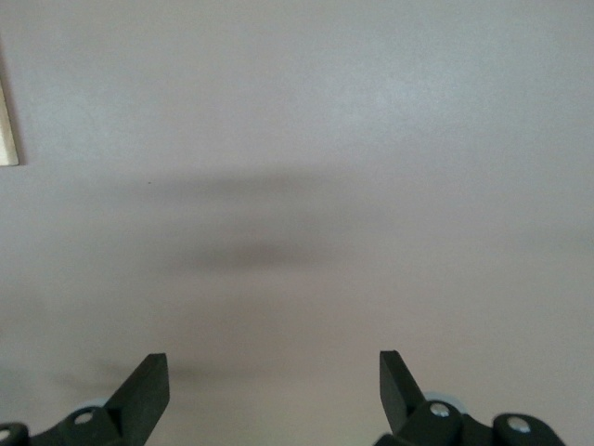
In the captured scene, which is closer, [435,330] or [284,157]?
[284,157]

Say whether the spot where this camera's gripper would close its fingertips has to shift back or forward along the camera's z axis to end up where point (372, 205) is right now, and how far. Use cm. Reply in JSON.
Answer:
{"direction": "forward", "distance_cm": 31.2}

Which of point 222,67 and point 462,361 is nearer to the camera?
point 222,67

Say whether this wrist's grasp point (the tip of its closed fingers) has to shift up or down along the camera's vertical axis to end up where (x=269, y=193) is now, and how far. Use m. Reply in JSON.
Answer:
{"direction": "up", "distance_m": 0.101}

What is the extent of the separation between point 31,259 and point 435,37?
642 millimetres

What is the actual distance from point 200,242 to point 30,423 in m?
0.470

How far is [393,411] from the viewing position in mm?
129

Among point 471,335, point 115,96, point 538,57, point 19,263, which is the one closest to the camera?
point 538,57

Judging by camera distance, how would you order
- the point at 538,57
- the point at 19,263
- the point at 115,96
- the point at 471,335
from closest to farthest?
the point at 538,57, the point at 115,96, the point at 471,335, the point at 19,263

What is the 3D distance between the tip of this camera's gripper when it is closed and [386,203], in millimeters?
345

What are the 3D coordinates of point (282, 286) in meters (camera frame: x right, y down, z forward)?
(-0.024, 0.089, 0.516)

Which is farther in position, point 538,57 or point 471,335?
point 471,335

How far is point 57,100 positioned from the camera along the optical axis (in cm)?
47.5

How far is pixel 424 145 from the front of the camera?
17.73 inches

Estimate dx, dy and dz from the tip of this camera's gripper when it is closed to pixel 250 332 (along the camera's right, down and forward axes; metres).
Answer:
(-0.063, 0.102, 0.376)

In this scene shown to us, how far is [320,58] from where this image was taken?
0.435 meters

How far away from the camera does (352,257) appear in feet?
1.628

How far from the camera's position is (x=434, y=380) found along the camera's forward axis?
534mm

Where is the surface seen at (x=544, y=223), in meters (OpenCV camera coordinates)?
(0.318, -0.001, 0.462)

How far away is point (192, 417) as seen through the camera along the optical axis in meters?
0.590

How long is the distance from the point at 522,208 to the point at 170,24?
1.646 ft

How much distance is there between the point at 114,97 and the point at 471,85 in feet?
1.477

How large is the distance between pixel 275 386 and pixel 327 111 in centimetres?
41.6

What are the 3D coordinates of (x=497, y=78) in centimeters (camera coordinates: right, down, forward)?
(23.5, -17.4, 42.4)

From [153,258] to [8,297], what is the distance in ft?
0.843

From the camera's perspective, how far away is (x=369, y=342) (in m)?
0.527

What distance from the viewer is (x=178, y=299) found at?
53.6 centimetres
